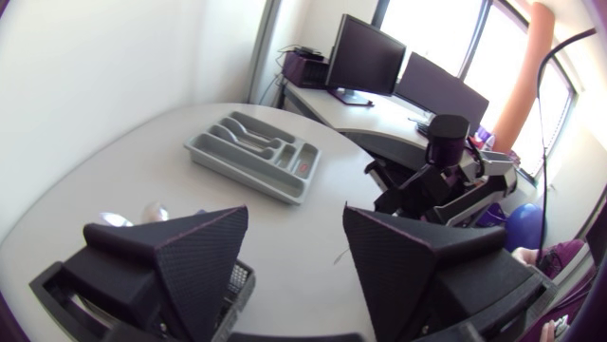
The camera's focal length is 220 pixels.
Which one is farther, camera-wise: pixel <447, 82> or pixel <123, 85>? pixel <447, 82>
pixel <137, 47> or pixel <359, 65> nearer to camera pixel <137, 47>
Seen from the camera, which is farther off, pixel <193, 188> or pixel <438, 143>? pixel <193, 188>
